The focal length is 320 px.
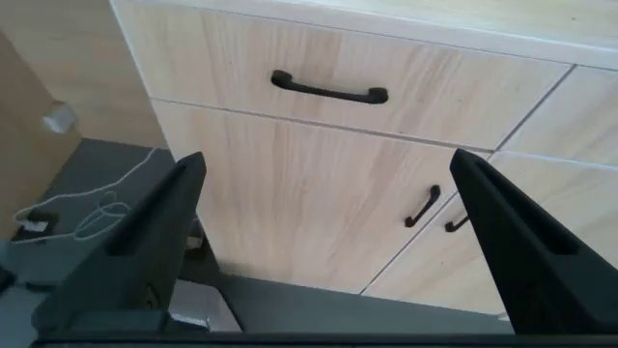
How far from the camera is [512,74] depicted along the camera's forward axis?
0.310 metres

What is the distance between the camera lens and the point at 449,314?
1.061 metres

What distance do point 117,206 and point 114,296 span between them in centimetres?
125.5

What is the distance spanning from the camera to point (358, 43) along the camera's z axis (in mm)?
296

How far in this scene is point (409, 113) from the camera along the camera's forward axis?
36.9 centimetres

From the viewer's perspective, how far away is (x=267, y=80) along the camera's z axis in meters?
0.347

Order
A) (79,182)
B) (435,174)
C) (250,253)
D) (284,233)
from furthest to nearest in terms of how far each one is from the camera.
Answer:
(79,182)
(250,253)
(284,233)
(435,174)

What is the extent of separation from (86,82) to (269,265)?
2.870ft

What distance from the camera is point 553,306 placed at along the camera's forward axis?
0.230 ft

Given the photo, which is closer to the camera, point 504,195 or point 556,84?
point 504,195

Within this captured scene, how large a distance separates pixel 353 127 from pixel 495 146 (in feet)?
0.611

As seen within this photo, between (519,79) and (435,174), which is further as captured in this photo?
(435,174)

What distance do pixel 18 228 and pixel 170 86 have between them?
3.774 feet

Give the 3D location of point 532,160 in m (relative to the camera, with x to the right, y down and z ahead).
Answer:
(0.306, -0.019, 0.426)

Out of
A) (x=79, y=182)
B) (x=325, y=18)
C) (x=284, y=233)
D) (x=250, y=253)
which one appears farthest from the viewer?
(x=79, y=182)

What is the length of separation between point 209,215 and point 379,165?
0.423 m

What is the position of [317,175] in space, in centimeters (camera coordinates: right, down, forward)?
(1.5, 0.1, 51.3)

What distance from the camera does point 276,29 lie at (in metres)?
0.292

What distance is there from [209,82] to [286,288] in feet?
2.847

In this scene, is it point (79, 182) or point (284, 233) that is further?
point (79, 182)

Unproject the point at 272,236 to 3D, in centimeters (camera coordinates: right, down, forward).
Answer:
(-8.6, 15.3, 78.0)

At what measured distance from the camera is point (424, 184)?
501mm

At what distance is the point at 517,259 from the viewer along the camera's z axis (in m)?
0.083
